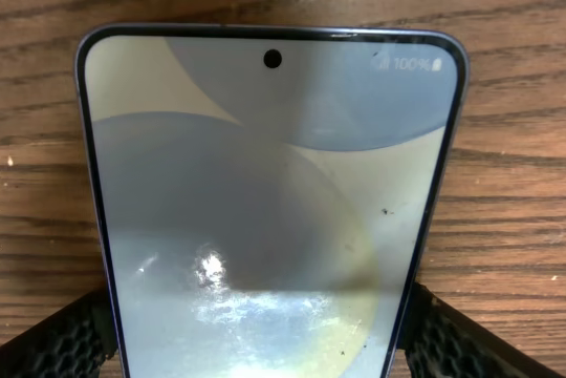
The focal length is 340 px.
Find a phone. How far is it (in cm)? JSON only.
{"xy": [268, 131], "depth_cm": 6.8}
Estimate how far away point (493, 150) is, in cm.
7.7
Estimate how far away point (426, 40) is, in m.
0.064
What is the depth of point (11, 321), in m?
0.097
